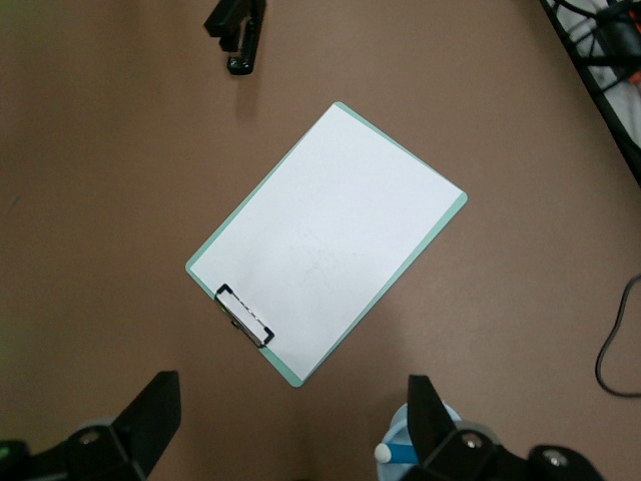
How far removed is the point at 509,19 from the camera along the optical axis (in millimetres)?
507

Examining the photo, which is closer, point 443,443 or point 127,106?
point 443,443

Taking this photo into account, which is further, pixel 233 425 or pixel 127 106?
pixel 127 106

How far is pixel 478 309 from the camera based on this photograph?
43.5cm

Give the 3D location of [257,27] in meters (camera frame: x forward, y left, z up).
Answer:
(0.576, 0.098, 0.321)

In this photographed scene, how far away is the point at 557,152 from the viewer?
0.46m

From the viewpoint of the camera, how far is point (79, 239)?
57.0 cm

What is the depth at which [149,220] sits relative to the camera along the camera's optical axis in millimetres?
552

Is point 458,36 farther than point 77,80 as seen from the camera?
No

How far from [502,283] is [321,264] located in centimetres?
21.1

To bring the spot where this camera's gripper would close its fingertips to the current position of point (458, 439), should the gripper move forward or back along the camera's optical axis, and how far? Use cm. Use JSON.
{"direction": "back", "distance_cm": 5.9}

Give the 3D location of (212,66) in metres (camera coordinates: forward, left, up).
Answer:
(0.591, 0.169, 0.269)

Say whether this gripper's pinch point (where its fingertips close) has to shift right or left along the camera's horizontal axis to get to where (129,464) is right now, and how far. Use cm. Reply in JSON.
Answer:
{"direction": "left", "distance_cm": 3.3}

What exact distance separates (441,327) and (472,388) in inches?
2.81

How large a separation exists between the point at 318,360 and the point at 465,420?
171 millimetres

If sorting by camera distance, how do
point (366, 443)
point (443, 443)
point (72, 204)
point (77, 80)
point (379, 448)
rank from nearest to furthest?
point (443, 443)
point (379, 448)
point (366, 443)
point (72, 204)
point (77, 80)

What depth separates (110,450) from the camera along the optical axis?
3.86 inches

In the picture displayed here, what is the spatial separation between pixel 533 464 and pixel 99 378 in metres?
0.56

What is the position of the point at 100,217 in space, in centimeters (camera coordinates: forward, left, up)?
(57.1, 33.0, 3.6)

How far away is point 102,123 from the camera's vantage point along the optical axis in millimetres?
611

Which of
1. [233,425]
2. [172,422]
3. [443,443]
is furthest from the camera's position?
[233,425]

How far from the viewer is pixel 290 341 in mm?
469

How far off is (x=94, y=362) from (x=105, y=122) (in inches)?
14.39

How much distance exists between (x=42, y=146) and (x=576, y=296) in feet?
2.60

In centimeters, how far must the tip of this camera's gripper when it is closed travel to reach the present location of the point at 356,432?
31.3

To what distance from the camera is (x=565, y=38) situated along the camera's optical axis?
48.2 cm

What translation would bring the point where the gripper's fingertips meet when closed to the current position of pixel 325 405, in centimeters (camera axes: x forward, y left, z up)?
(28.2, -1.3, -12.8)
